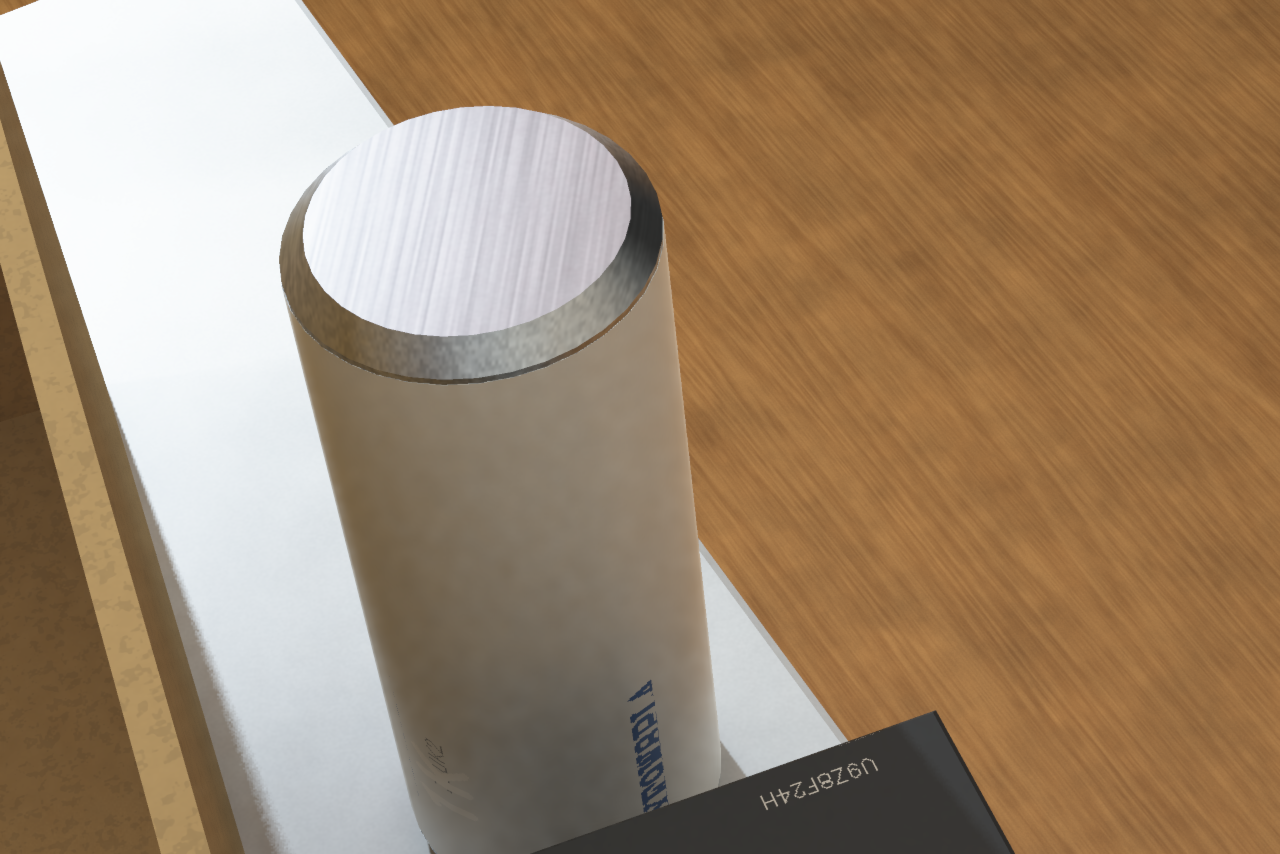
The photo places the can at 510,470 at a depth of 392 mm.
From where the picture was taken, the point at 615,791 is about 452 mm away.
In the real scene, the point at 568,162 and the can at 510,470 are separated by 44 mm, point to point.
